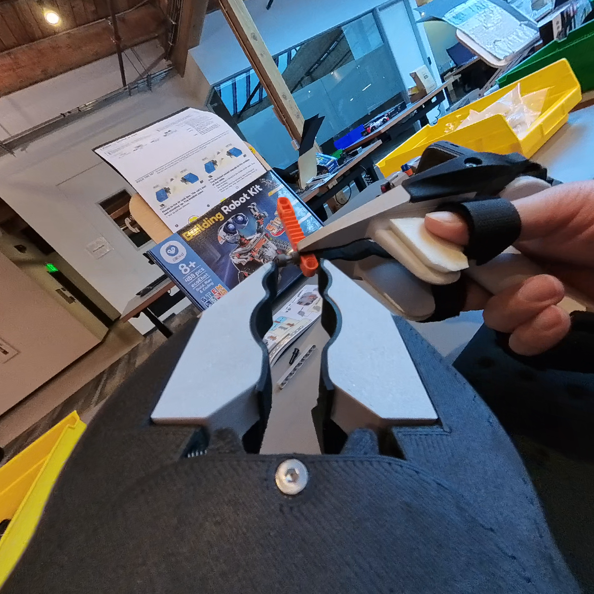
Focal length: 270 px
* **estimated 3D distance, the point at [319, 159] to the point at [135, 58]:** 11.6 feet
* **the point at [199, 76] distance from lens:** 12.7 feet
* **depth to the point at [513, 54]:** 3.2 feet
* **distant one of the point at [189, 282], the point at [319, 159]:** The point at [319, 159]
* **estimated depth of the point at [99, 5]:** 9.7 feet
